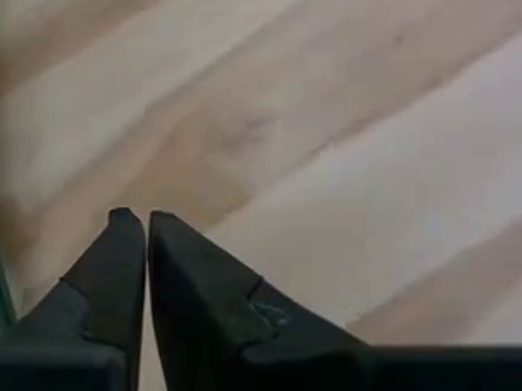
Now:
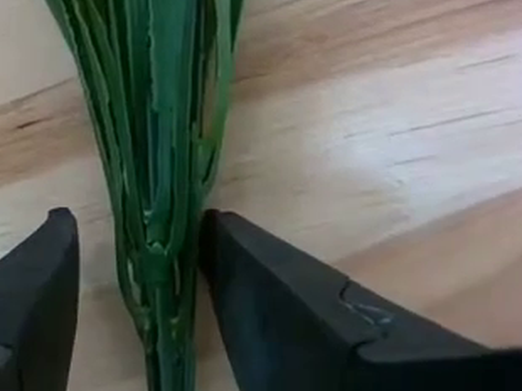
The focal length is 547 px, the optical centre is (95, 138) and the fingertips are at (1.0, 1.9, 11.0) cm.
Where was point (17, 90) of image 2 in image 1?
out of view
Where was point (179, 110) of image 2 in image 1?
out of view
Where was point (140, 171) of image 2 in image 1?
out of view
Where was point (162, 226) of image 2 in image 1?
out of view
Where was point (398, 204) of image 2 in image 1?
[90, 138]
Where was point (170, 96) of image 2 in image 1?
out of view
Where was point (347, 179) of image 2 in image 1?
[59, 131]
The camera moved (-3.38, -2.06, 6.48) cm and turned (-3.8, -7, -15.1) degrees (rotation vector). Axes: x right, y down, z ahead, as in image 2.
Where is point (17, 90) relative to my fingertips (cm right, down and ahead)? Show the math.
In image 1: out of view, so can't triangulate
Depth by eye ≈ 11.4 cm
Right of the camera = (x - centre x) × depth / focal length = (17 - 95) × 11.4 / 547 = -1.6 cm
Down from the camera = (y - centre y) × depth / focal length = (90 - 138) × 11.4 / 547 = -1.0 cm
Offset = (right, down, depth) - fingertips = (-1.6, -1.0, 11.4) - (1.0, 1.9, 11.0) = (-2.6, -2.9, 0.4) cm
Between the fingers? no
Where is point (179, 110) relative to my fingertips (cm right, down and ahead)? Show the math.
In image 1: out of view, so can't triangulate
Depth by eye ≈ 9.9 cm
Right of the camera = (x - centre x) × depth / focal length = (179 - 95) × 9.9 / 547 = 1.5 cm
Down from the camera = (y - centre y) × depth / focal length = (110 - 138) × 9.9 / 547 = -0.5 cm
Offset = (right, down, depth) - fingertips = (1.5, -0.5, 9.9) - (1.0, 1.9, 11.0) = (0.5, -2.4, -1.1) cm
Between the fingers? no
